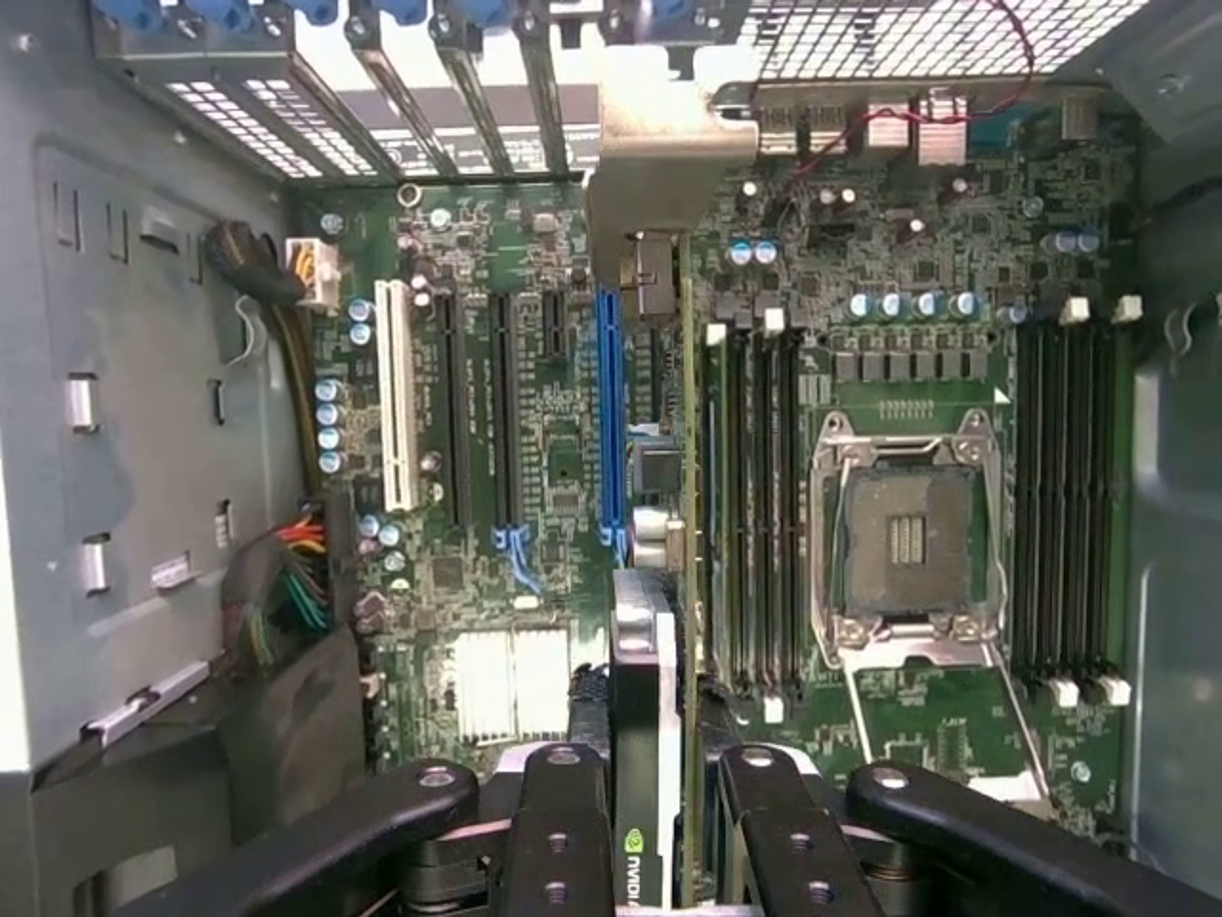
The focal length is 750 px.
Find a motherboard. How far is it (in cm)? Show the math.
Position in the image: (905, 373)
Edges: (350, 489), (1125, 471)
Size in the image = sqrt((1125 - 350)^2 + (489 - 471)^2) = 775 px
Real size ≈ 30.7 cm
Depth = focal length * real size / size in the image = 750 * 30.7 / 775 = 29.7 cm
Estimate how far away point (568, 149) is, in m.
0.262
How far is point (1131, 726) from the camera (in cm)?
30.1
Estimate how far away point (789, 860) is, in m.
0.079
